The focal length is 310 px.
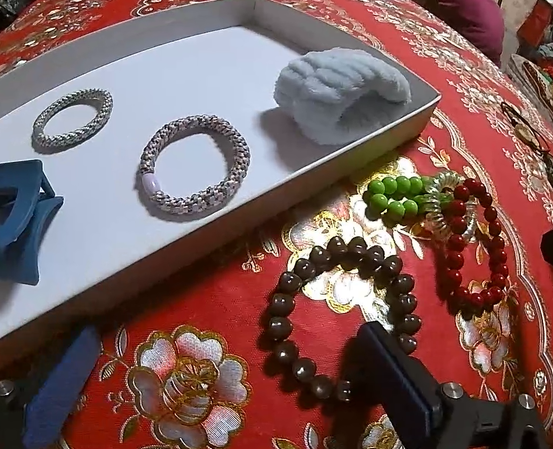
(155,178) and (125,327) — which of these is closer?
(125,327)

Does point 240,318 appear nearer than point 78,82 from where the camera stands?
Yes

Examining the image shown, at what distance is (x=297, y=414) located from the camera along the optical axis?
0.328 feet

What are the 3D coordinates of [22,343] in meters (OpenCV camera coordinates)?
(-0.091, 0.043, 0.078)

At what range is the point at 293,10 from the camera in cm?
23.3

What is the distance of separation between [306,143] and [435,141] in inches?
4.23

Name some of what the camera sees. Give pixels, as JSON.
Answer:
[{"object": "red bead bracelet", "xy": [477, 240]}, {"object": "fluffy pale blue band", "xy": [342, 94]}, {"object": "clear coil tie", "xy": [445, 199]}, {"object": "white tray", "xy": [111, 265]}, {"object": "brown bead bracelet", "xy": [337, 310]}]

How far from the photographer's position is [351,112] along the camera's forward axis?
0.517 feet

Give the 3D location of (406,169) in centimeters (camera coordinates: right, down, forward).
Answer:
(8.2, -3.4, 17.9)

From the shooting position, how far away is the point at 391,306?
0.422 ft

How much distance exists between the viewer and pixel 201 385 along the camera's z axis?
10.1cm

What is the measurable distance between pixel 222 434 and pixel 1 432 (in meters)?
0.076

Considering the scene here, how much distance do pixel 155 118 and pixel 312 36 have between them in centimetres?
16.0

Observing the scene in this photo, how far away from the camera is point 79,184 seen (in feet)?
0.453

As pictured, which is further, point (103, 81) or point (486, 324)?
point (103, 81)

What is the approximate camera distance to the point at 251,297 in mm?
123

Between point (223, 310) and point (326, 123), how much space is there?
104 millimetres

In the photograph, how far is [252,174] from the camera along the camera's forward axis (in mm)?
154
